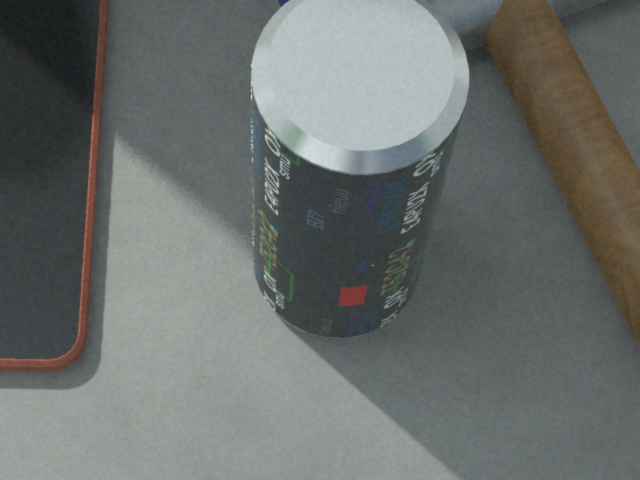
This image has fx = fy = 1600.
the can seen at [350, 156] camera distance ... 37.6cm
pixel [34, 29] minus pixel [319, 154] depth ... 14.9cm
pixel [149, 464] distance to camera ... 48.2cm
